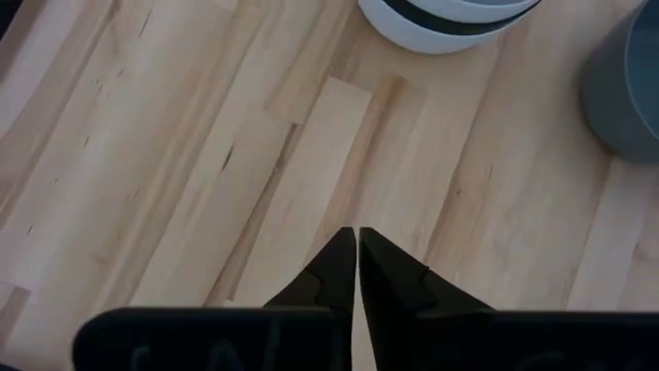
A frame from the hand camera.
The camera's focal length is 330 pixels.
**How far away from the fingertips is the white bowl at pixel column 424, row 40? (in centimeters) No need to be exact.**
It measures 20 cm.

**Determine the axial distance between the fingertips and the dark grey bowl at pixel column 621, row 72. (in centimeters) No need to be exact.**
Something like 17 cm.

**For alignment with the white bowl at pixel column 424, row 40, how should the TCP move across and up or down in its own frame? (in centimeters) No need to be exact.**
Move the gripper 6 cm to the right and 8 cm up.

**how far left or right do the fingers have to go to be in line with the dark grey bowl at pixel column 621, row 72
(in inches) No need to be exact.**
About 8 in to the right.

